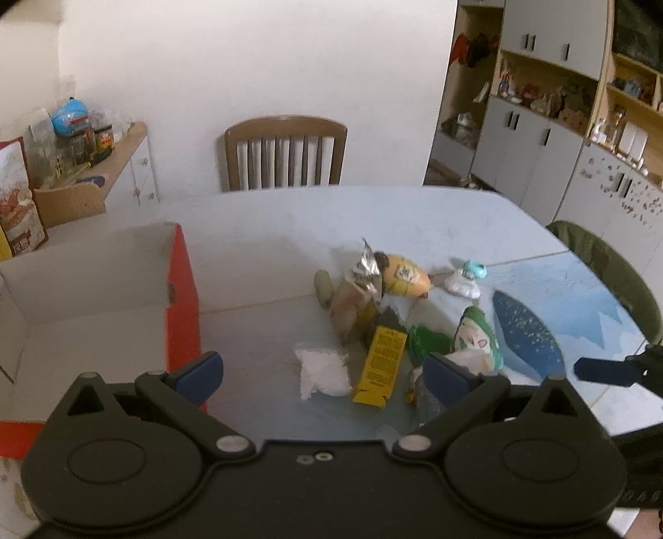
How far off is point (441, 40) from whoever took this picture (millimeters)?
roughly 985mm
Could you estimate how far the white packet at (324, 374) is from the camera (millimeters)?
roughly 303mm
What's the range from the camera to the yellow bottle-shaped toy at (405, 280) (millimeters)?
roughly 366mm
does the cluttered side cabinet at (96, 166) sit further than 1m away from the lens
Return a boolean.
false
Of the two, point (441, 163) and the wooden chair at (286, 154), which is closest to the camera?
the wooden chair at (286, 154)
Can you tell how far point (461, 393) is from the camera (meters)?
roughly 0.095m
